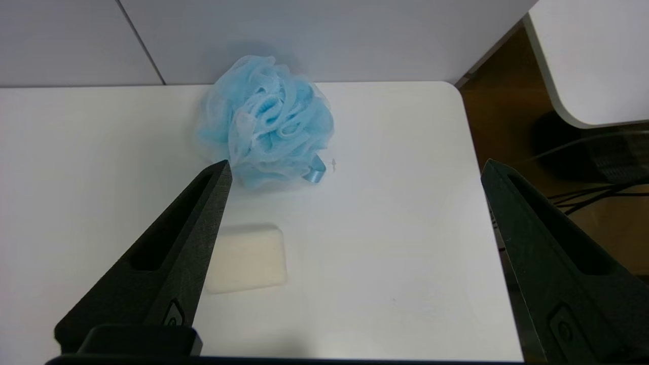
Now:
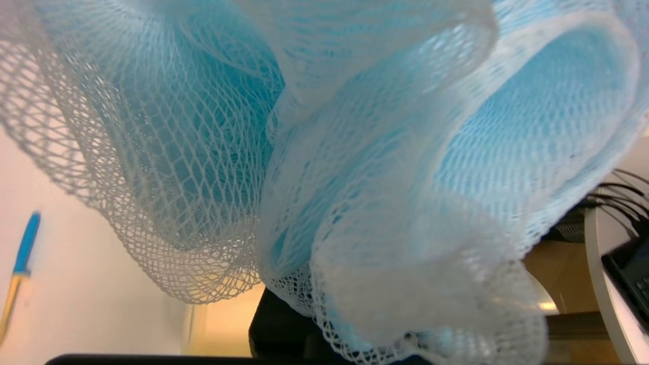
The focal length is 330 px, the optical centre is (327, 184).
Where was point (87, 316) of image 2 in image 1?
out of view
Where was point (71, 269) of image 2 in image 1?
out of view
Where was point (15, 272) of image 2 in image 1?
out of view
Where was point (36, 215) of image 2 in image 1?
out of view
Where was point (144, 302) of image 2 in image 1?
out of view
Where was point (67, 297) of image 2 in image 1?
out of view
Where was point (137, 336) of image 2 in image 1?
out of view
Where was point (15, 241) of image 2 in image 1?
out of view
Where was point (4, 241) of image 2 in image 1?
out of view
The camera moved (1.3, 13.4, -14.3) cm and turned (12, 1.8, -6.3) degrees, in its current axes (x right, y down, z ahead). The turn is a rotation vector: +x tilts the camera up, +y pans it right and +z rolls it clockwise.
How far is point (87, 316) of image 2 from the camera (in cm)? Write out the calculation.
In image 1: out of view, so can't triangulate
Depth ≈ 38.2 cm
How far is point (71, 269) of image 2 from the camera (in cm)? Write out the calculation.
In image 1: out of view, so can't triangulate
Depth ≈ 39.9 cm
